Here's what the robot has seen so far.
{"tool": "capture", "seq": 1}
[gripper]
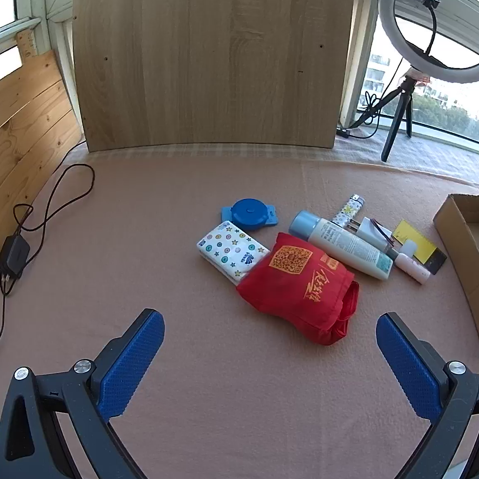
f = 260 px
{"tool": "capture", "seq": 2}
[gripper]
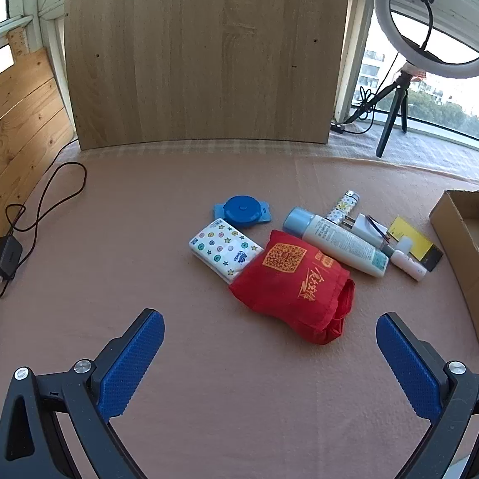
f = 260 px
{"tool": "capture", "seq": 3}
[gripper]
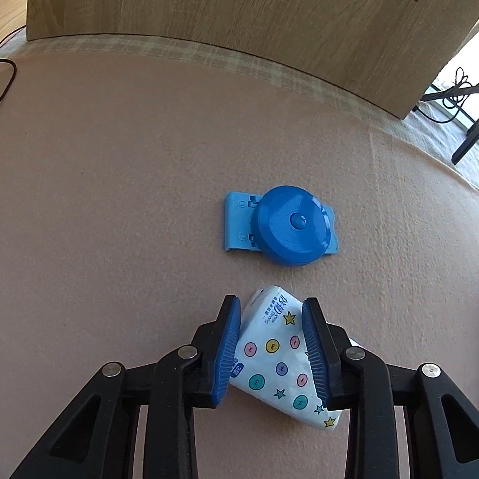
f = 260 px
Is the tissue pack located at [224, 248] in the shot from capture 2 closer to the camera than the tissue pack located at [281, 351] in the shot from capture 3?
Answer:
No.
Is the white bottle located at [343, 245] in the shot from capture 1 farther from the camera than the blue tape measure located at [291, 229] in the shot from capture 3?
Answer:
Yes.
